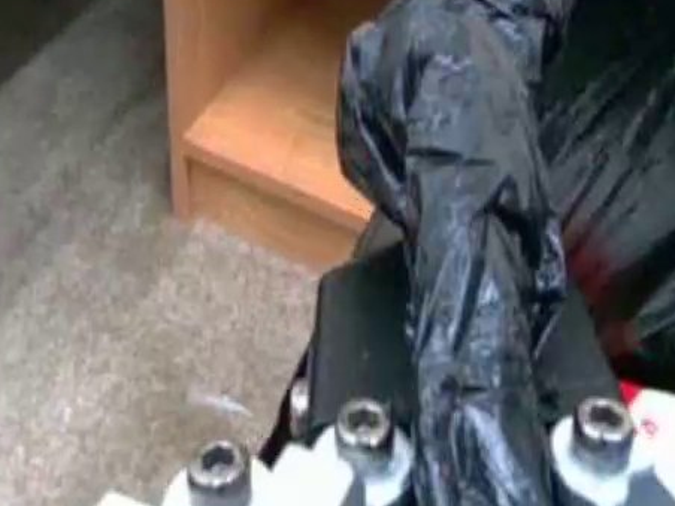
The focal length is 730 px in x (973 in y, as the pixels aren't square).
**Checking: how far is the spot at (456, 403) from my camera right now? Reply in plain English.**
I'd estimate 89mm.

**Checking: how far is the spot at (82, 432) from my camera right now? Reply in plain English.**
I'd estimate 528mm.

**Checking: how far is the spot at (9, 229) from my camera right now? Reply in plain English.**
I'd estimate 639mm.

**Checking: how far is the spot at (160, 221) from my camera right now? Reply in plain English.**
I'd estimate 662mm.

